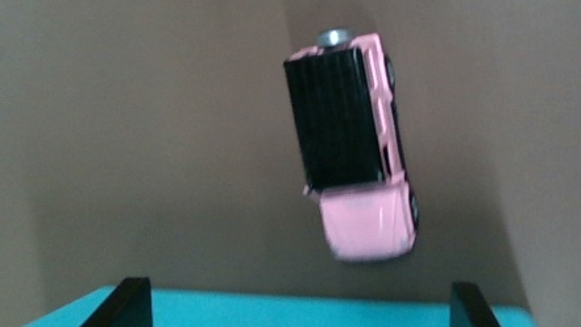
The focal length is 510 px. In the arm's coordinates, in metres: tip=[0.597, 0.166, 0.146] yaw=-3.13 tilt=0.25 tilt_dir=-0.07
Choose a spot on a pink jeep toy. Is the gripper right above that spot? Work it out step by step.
Pink jeep toy: at (340, 78)
Spot straight below the gripper: (365, 201)
Offset right in the image: about -0.010 m
Offset up in the image: about 0.064 m
Image right, in the arm's axes = (cos(yaw), sin(yaw)) = (cos(-3.13), sin(-3.13)) = (-1.000, -0.012)
Image up, in the arm's axes = (-sin(yaw), cos(yaw)) = (0.012, -1.000)
Move = offset right * image right + offset up * image up = -0.010 * (-1.000, -0.012) + 0.064 * (0.012, -1.000) = (0.011, -0.064) m
Goal = tip + move = (0.597, 0.166) + (0.011, -0.064) = (0.608, 0.102) m
Distance to move = sqrt(0.011^2 + (-0.064)^2) = 0.065 m
Lined up (within 0.02 m)? 0.065 >= 0.02, so no
